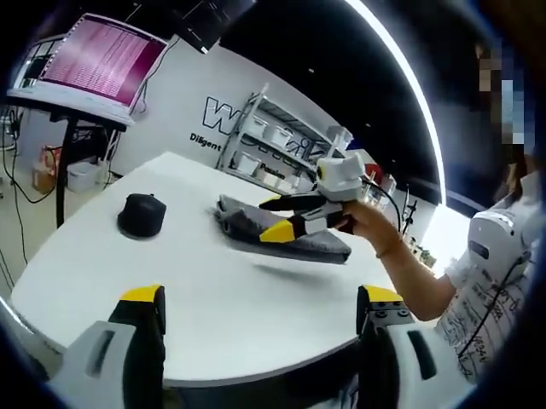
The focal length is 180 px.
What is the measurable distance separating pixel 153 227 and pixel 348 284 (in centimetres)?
36.4

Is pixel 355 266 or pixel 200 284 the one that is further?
pixel 355 266

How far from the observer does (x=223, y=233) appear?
1.014ft

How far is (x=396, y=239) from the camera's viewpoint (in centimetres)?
27.1

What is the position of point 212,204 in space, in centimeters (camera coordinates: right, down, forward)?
(-13.7, -0.3, 43.5)

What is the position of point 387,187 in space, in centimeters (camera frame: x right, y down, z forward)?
(373.3, -59.4, 467.6)

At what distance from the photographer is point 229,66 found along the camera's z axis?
2219 mm

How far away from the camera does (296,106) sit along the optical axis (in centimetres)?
305.8

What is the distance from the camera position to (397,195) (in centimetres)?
492.7

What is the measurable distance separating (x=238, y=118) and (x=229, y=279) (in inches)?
112.74

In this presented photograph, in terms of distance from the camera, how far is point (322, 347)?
5.40 inches

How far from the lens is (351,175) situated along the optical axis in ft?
0.924

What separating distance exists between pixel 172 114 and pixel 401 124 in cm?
421.3

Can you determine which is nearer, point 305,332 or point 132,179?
point 305,332

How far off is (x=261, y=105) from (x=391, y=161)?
13.842 ft

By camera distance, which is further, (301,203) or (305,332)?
(301,203)

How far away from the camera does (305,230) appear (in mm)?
285
